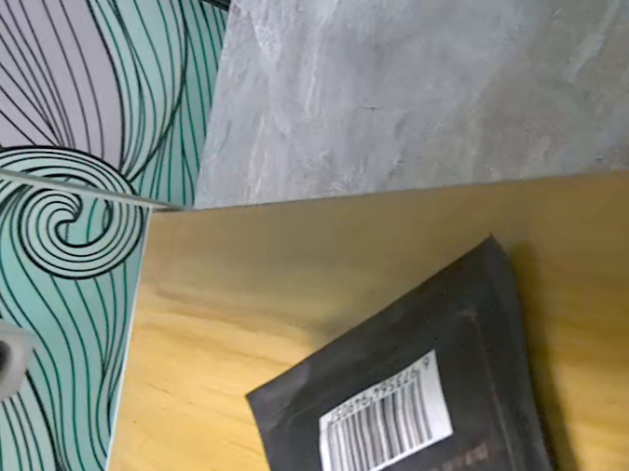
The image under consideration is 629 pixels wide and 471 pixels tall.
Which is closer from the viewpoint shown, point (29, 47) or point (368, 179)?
point (368, 179)

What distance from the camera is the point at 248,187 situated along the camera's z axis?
0.604 meters

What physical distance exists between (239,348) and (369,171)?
0.253 meters

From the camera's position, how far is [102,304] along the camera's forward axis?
0.734 metres

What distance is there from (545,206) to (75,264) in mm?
668

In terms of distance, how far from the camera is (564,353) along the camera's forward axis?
0.096 metres

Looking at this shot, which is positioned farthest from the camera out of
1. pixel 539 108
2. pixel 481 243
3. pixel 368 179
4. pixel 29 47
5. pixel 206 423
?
pixel 29 47

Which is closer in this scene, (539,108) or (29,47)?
(539,108)

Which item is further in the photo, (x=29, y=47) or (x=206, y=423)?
(x=29, y=47)

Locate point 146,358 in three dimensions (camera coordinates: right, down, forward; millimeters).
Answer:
(-57, 44, 270)

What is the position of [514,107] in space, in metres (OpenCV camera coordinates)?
(0.109, -0.067, 0.335)

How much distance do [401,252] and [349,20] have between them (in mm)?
392

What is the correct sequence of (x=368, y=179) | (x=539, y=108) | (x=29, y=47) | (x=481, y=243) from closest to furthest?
(x=481, y=243) → (x=539, y=108) → (x=368, y=179) → (x=29, y=47)

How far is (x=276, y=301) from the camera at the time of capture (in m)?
0.189

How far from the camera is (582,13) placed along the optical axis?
1.000 feet

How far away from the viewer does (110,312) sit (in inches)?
29.00

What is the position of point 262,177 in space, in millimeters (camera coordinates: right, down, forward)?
(-35, -45, 583)

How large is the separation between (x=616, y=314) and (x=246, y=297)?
0.438ft

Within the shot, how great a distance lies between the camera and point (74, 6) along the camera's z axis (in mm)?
715

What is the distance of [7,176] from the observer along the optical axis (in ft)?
2.303

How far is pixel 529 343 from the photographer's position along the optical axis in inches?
4.06

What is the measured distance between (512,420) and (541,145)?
0.242 m

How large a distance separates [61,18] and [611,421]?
70.9cm
